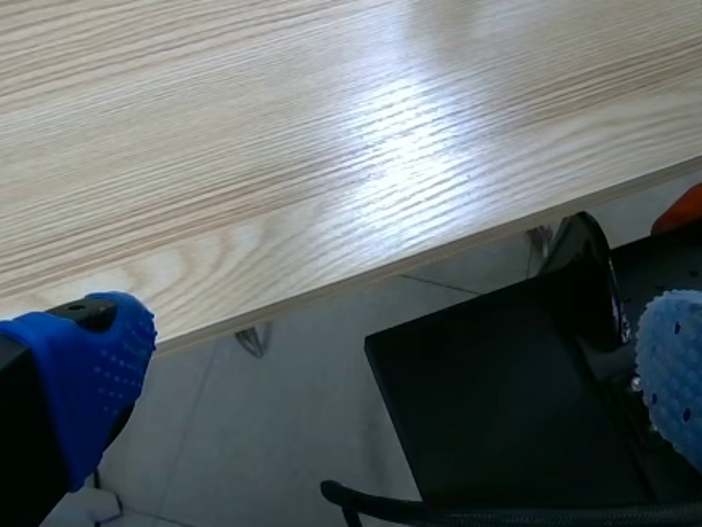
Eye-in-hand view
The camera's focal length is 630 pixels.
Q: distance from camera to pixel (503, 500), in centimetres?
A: 41.9 centimetres
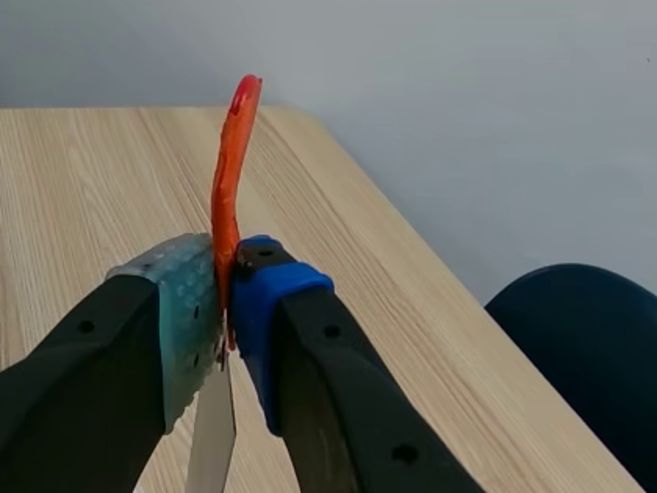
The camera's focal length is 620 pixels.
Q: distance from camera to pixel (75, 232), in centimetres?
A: 51.1 centimetres
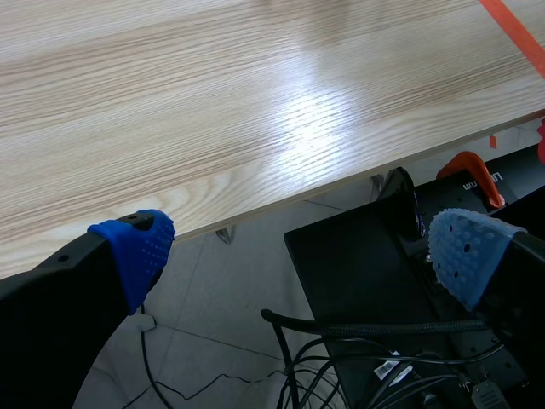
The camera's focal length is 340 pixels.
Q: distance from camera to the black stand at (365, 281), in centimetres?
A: 44.0 centimetres
